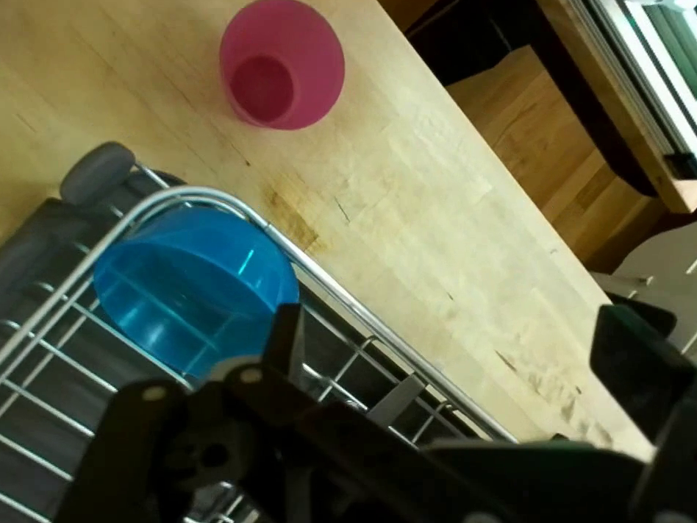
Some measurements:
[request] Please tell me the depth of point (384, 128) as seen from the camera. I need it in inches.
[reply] I'd estimate 17.2 inches.
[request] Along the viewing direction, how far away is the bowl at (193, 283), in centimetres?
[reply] The depth is 35.6 centimetres.
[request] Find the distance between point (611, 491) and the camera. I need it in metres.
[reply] Close to 0.085 metres.
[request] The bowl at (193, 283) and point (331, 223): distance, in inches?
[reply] Just about 4.9 inches.
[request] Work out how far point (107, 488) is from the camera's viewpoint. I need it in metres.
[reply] 0.083 metres.
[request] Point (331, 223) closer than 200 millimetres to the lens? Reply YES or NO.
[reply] NO
